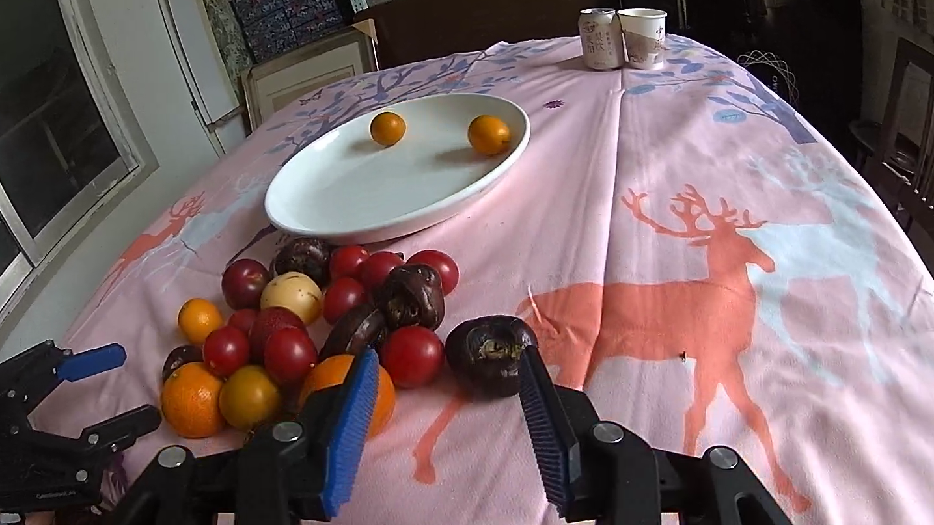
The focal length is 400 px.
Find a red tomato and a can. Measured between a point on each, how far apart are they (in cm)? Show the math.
Red tomato: at (412, 353), depth ≈ 18.7 cm
Can: at (597, 25), depth ≈ 47.3 cm
Gap across the image ≈ 43.7 cm
Depth gap = 47.3 - 18.7 = 28.6 cm
Distance = sqrt(gap across the image^2 + depth gap^2) = sqrt(43.7^2 + 28.6^2) = 52.2 cm
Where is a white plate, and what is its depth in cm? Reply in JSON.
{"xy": [347, 189], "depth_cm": 38.5}
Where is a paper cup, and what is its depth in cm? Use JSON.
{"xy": [640, 25], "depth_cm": 44.0}
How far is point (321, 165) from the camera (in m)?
0.423
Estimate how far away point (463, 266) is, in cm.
26.3
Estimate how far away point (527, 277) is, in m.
0.239
